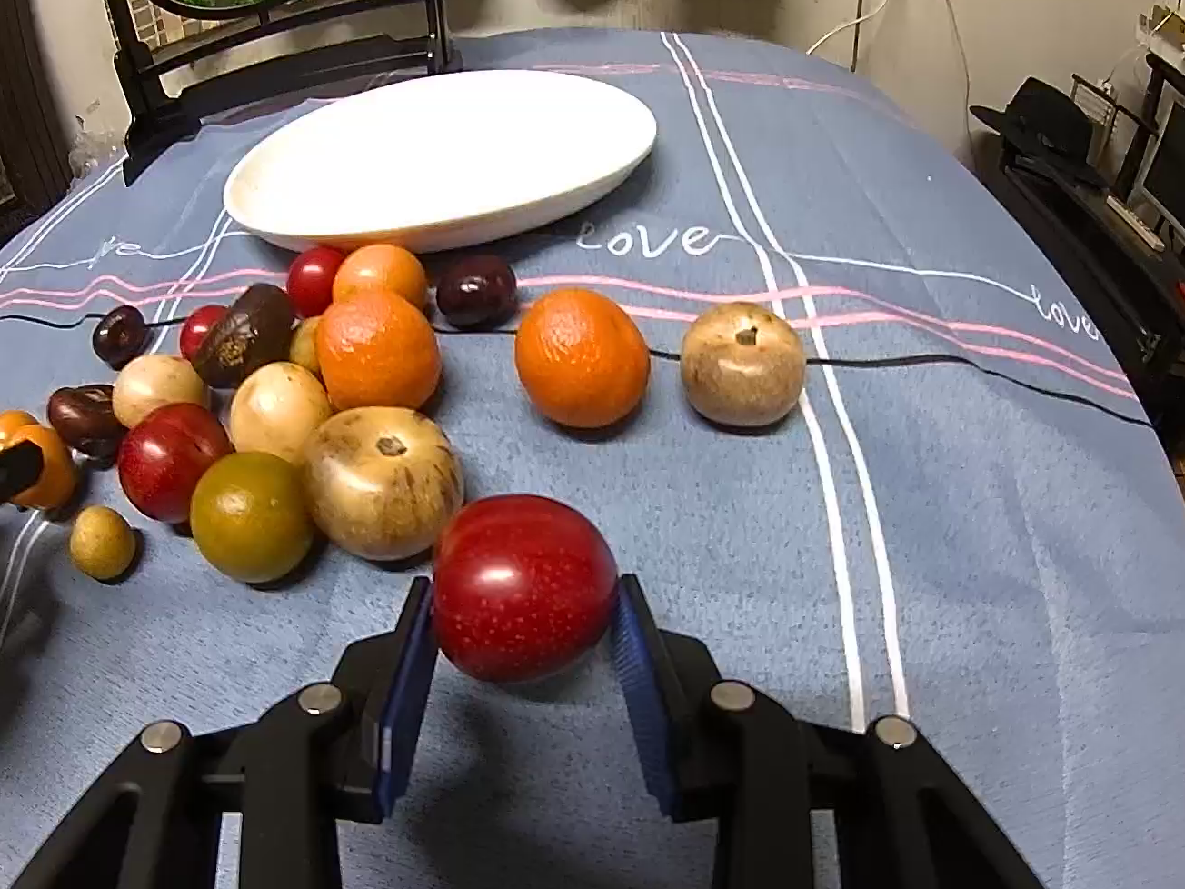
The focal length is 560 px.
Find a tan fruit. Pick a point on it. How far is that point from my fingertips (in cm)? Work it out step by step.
Where the fingertips would meet: pixel (533, 605), depth ~ 12.9 cm
Tan fruit: pixel (382, 470), depth ~ 13.8 cm
Forward = object depth - fingertip depth = 13.8 - 12.9 = 0.9 cm
Right of the fingertips ~ -3.8 cm
Down from the fingertips ~ -3.2 cm
Total distance = sqrt(forward**2 + right**2 + down**2) = sqrt(0.9**2 + (-3.8)**2 + (-3.2)**2) = 5.0 cm
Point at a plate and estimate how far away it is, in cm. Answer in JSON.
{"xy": [463, 158], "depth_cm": 30.7}
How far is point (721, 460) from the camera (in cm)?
16.7
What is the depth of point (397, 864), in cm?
10.2
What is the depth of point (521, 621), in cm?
9.4
